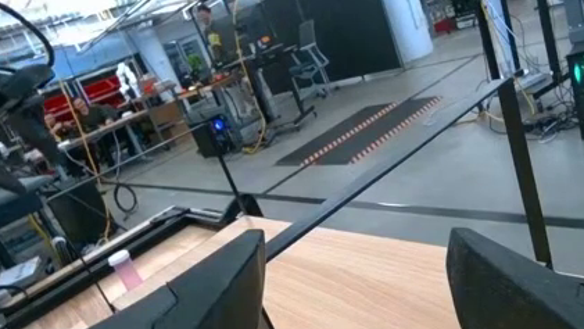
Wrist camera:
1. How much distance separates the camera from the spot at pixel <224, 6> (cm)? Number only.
479.7
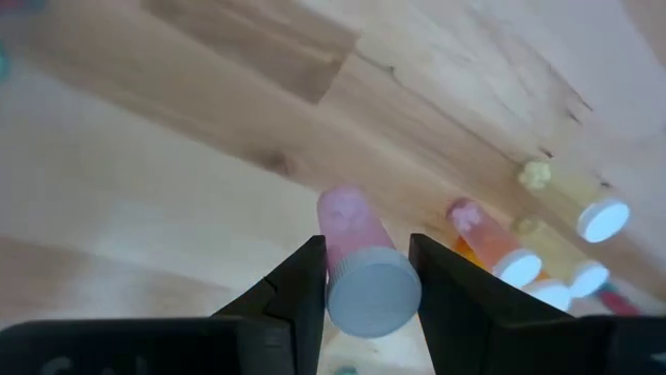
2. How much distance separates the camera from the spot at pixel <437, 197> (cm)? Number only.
22.6
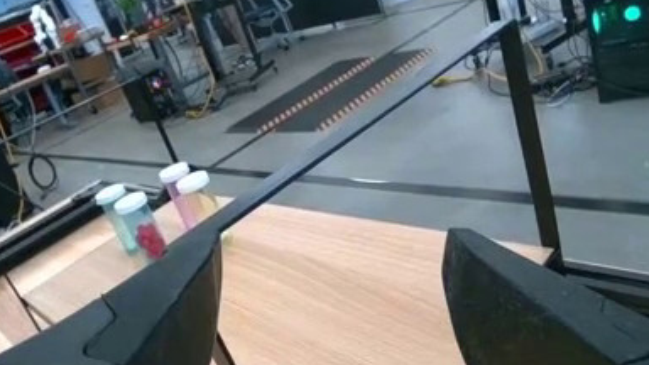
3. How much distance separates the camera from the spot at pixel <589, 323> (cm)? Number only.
7.0
